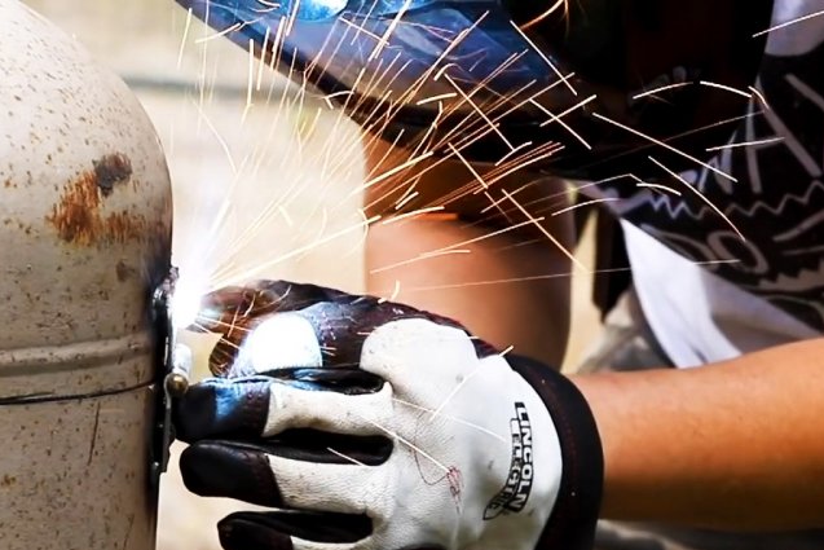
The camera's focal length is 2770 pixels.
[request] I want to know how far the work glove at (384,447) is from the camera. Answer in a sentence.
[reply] The range from the camera to the work glove at (384,447) is 1.22 metres.
